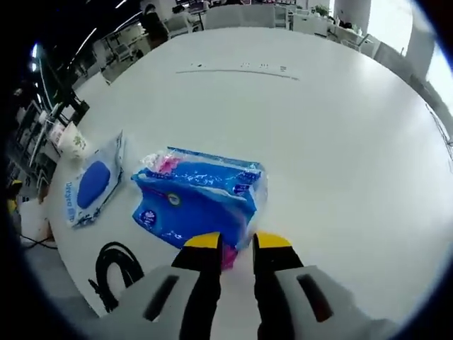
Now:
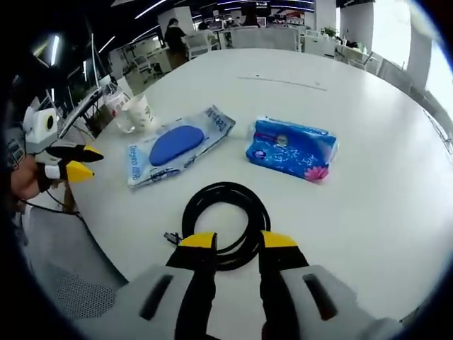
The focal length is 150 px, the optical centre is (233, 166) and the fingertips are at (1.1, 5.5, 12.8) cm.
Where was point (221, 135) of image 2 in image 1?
[116, 182]
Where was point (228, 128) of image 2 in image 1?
[119, 175]
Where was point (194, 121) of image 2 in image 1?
[107, 153]
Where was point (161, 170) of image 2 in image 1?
[83, 216]
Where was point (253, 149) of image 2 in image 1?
[143, 208]
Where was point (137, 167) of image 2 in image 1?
[72, 208]
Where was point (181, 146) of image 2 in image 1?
[95, 188]
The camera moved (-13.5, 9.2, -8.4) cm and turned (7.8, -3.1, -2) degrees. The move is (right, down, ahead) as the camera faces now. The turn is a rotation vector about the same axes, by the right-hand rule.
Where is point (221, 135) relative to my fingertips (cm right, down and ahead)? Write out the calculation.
Match in image 1: (116, 182)
Lens distortion: too large to triangulate
Depth by eye ≈ 25.1 cm
Right of the camera = (x − centre x) × depth ÷ focal length = (221 − 233) × 25.1 ÷ 150 = -2.0 cm
Down from the camera = (y − centre y) × depth ÷ focal length = (135 − 166) × 25.1 ÷ 150 = -5.2 cm
From the fingertips = (right, down, depth) − fingertips = (-2.0, -5.2, 25.1) − (1.1, 5.5, 12.8) = (-3.1, -10.7, 12.3) cm
Would the fingertips close on that exact spot? no
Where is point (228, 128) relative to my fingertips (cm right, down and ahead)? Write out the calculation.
Match in image 1: (119, 175)
Lens distortion: too large to triangulate
Depth by eye ≈ 24.8 cm
Right of the camera = (x − centre x) × depth ÷ focal length = (228 − 233) × 24.8 ÷ 150 = -0.8 cm
Down from the camera = (y − centre y) × depth ÷ focal length = (128 − 166) × 24.8 ÷ 150 = -6.3 cm
From the fingertips = (right, down, depth) − fingertips = (-0.8, -6.3, 24.8) − (1.1, 5.5, 12.8) = (-1.9, -11.8, 12.0) cm
Would the fingertips close on that exact spot? no
